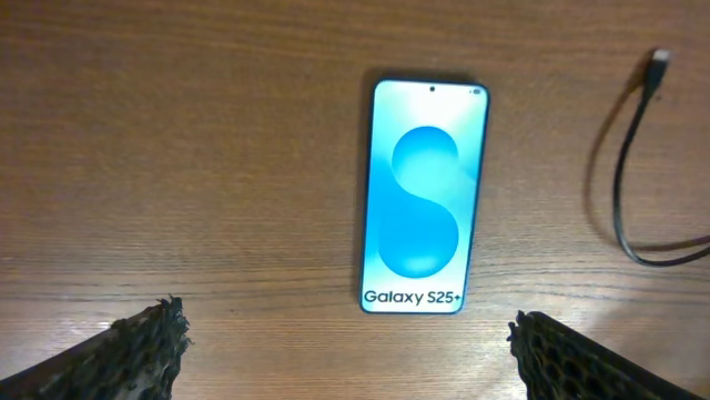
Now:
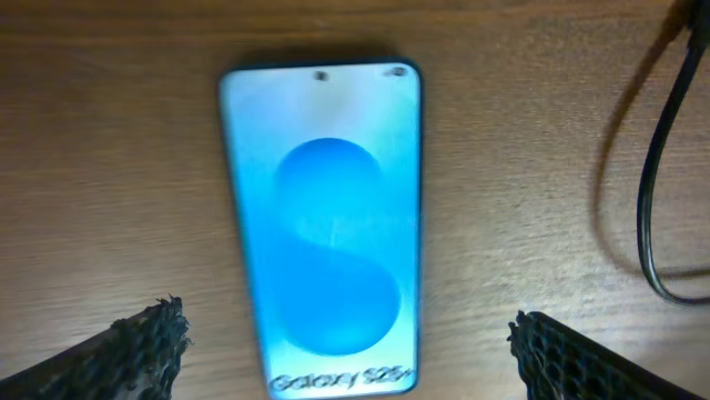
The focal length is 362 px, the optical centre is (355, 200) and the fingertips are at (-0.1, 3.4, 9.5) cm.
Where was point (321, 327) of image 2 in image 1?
[405, 254]
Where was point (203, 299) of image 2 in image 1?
[325, 229]
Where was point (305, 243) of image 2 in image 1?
[405, 194]
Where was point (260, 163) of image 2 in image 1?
[387, 138]
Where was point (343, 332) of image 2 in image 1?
[418, 260]
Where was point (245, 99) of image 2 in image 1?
[386, 97]
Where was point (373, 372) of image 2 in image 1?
[433, 295]
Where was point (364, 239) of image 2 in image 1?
[442, 195]
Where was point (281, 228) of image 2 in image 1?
[392, 181]
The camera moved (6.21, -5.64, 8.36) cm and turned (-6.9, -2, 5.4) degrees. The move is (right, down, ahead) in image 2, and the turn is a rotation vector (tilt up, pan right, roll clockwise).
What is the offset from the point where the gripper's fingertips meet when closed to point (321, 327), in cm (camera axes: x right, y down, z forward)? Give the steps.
Match in image 1: (405, 254)
Lens distortion: small
Corrected for the turn = (405, 254) rotated by (6.9, 2, -5.4) degrees = (420, 205)
Disparity in y = 205 − 327 = -122 px
Pixels from centre = 205 − 200 = 5 px
Depth = (focal length × move down − pixels from centre × move ahead) / disparity = (362 × (-5.64) − 5 × 8.36) / (-122) = (-2041.68 − 41.8) / (-122) = -2083.48 / (-122) = 17.1 cm
Right of the camera = (x − centre x) × depth / focal length = (321 − 355) × 17.1 / 362 = -1.6 cm
Down from the camera = (y − centre y) × depth / focal length = (327 − 200) × 17.1 / 362 = 6.0 cm
Offset = (right, down, depth) − fingertips = (-1.6, 6.0, 17.1) − (-0.1, 3.4, 9.5) = (-1.5, 2.6, 7.6) cm
Is that point where the fingertips would close? no
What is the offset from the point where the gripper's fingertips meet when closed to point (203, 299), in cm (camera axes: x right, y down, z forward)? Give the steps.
Match in image 1: (325, 229)
Lens distortion: small
Corrected for the turn = (325, 229) rotated by (6.9, 2, -5.4) degrees = (339, 187)
Disparity in x = 339 − 203 = 136 px
Pixels from centre = 339 − 355 = -16 px
Depth = (focal length × move right − pixels from centre × move ahead) / disparity = (362 × 6.21 − (-16) × 8.36) / 136 = (2248.02 − (-133.76)) / 136 = 2381.78 / 136 = 17.5 cm
Right of the camera = (x − centre x) × depth / focal length = (203 − 355) × 17.5 / 362 = -7.3 cm
Down from the camera = (y − centre y) × depth / focal length = (299 − 200) × 17.5 / 362 = 4.8 cm
Offset = (right, down, depth) − fingertips = (-7.3, 4.8, 17.5) − (-0.1, 3.4, 9.5) = (-7.2, 1.4, 8.0) cm
Is that point where the fingertips would close? no
